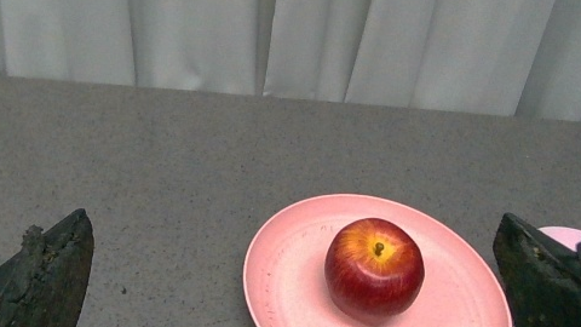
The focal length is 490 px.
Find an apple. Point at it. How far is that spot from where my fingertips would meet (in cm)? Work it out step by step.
Where the fingertips would meet: pixel (294, 227), depth ≈ 10.2 cm
Apple: pixel (373, 265), depth ≈ 37.7 cm
Forward = object depth − fingertip depth = 37.7 − 10.2 = 27.5 cm
Right of the fingertips ≈ 9.0 cm
Down from the fingertips ≈ 8.0 cm
Total distance = √(forward² + right² + down²) = √(27.5² + 9.0² + 8.0²) = 30.0 cm
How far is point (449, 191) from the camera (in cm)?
58.1
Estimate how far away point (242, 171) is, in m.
0.59
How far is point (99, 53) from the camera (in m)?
0.74
